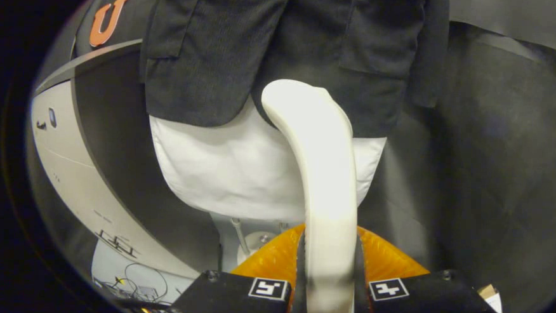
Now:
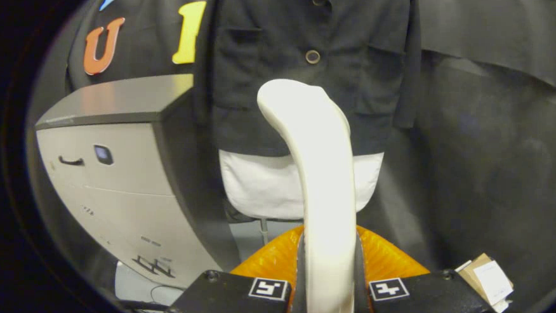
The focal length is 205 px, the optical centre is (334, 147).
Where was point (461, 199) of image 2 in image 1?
[477, 209]
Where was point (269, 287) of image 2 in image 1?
on the gripper
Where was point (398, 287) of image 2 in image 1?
on the gripper
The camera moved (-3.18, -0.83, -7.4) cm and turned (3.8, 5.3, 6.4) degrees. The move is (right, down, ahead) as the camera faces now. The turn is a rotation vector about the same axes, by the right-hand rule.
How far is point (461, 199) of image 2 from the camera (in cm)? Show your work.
Same point in image 1: (477, 209)
Lens distortion: too large to triangulate
Estimated depth ≈ 45.0 cm
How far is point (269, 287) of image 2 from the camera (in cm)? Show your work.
Same point in image 1: it moves with the camera, so can't triangulate
Estimated depth ≈ 5.8 cm
